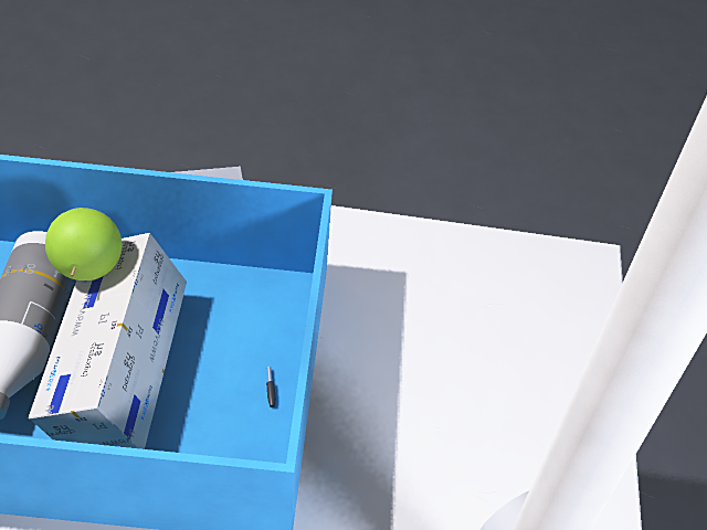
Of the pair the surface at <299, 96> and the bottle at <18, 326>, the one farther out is the surface at <299, 96>.
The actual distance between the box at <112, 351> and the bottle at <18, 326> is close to 0.4 ft.
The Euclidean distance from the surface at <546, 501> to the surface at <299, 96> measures 5.7 ft.
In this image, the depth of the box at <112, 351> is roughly 2.6 ft.
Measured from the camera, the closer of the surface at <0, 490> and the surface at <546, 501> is the surface at <546, 501>.
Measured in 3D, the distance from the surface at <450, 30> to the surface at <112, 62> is 2.7 ft.
